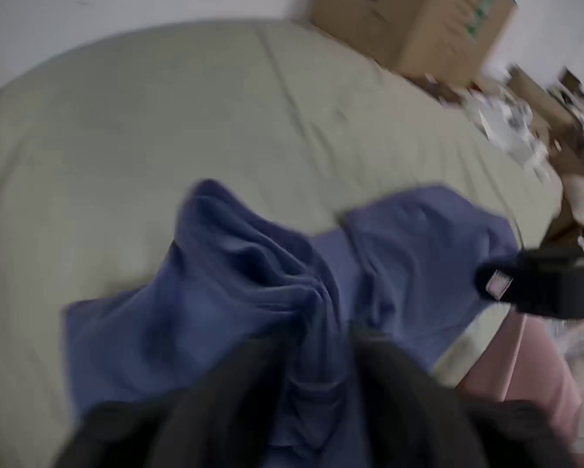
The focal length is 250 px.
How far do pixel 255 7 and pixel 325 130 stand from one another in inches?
34.33

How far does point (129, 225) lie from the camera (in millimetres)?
216

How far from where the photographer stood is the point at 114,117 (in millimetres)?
301

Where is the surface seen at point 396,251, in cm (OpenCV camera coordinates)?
(10.1, 1.8, 22.6)

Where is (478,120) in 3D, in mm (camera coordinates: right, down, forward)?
(510, -310, 508)

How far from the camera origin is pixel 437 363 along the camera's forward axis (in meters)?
0.189

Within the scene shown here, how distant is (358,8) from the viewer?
0.589 m

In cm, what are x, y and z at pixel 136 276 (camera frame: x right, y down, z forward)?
(-13.7, 3.8, 19.1)

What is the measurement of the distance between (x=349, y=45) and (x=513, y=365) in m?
0.966

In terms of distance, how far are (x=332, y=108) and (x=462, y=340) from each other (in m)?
0.392

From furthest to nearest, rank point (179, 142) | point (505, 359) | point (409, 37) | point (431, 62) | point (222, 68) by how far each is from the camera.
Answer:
1. point (431, 62)
2. point (409, 37)
3. point (222, 68)
4. point (179, 142)
5. point (505, 359)

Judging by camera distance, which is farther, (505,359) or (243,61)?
(243,61)

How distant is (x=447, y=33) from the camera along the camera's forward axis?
0.493 metres

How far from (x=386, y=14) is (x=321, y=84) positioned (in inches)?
17.02

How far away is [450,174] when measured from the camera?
34.9cm

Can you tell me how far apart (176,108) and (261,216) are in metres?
0.243

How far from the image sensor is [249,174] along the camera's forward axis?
27.4 cm

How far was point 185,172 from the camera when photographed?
26.1 cm

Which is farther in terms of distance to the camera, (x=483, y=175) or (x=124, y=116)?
(x=483, y=175)

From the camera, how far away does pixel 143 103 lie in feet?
1.075

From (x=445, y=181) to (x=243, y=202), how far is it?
30.5cm

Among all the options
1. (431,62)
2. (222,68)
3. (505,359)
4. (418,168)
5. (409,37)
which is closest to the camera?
(505,359)

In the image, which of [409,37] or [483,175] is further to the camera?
[409,37]
